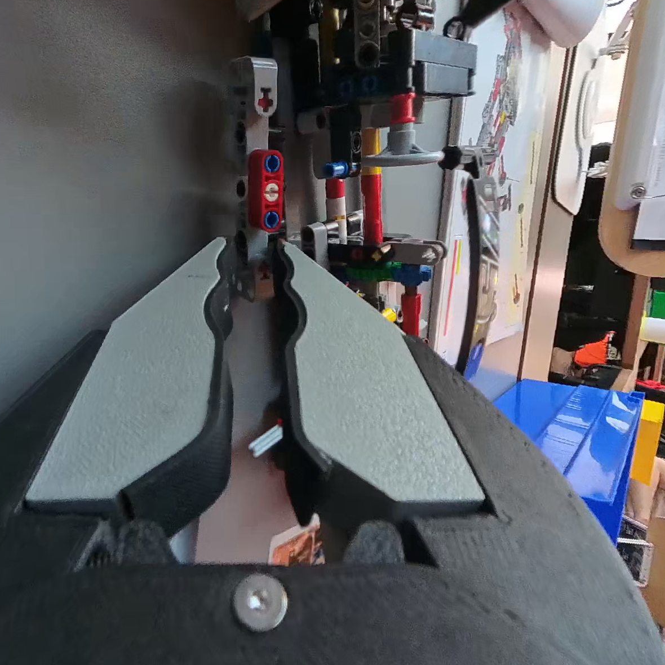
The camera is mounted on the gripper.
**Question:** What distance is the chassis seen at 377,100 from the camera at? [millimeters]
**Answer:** 134 mm

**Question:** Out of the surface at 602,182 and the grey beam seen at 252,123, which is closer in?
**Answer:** the grey beam seen at 252,123

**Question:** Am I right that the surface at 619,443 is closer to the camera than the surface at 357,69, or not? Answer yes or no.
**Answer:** no

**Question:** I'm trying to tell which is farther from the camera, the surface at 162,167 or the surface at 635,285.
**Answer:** the surface at 635,285

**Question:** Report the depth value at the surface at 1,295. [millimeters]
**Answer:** 91 mm

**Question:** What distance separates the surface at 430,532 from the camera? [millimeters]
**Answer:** 67 mm

